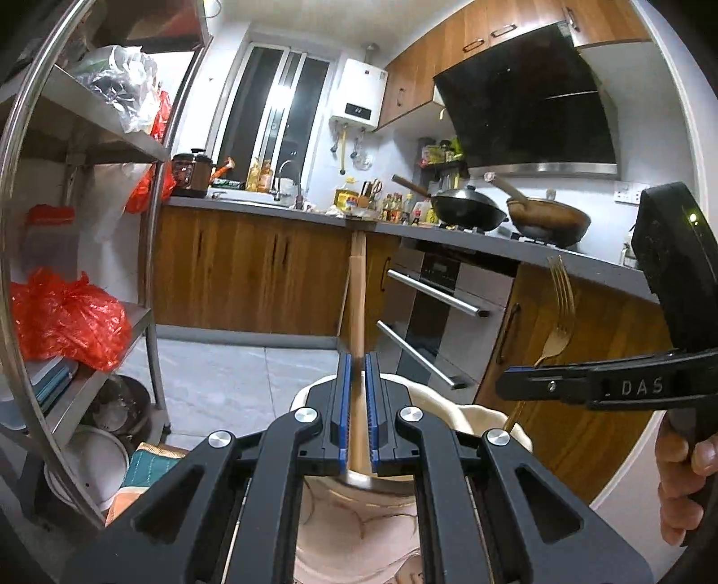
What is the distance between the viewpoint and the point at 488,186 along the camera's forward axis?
130.1 centimetres

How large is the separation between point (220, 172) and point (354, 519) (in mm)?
2124

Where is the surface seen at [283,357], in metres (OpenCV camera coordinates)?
(-0.398, 0.346, 1.471)

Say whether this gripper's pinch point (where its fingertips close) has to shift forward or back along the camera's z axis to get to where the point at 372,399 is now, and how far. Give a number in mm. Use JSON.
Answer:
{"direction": "back", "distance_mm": 41}

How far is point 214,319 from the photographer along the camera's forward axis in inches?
54.13

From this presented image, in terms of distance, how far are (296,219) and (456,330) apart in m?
1.01

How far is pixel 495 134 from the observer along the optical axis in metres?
1.05

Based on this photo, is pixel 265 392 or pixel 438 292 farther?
pixel 265 392

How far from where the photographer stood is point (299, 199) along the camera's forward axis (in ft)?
5.83

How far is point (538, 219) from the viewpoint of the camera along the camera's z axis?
689mm

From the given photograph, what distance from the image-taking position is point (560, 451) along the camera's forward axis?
1.237 feet

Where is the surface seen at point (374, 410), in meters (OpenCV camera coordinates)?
(0.006, 0.038, 0.084)

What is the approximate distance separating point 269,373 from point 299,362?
211mm

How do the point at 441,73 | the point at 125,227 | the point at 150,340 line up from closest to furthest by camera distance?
the point at 150,340, the point at 125,227, the point at 441,73

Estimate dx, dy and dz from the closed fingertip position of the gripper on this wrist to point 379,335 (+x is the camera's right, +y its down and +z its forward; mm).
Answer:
(106, 140, 1051)

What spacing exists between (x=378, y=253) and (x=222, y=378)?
927mm

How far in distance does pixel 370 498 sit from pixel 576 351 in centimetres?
53.4

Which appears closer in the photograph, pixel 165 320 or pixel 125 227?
pixel 125 227

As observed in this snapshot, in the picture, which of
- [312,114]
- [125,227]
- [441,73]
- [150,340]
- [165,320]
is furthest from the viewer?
[312,114]

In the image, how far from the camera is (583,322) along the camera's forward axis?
1.299 feet

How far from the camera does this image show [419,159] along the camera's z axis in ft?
5.91

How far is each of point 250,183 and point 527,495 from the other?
2.08 metres

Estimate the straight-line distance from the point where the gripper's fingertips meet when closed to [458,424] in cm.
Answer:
6.0

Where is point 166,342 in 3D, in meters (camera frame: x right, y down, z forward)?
(-1.053, 0.266, 1.264)

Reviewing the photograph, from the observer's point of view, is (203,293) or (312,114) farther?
(312,114)

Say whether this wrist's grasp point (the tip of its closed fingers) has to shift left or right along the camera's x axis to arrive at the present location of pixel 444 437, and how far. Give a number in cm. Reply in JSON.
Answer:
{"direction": "right", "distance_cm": 2.5}

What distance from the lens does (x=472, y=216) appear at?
1.04 m
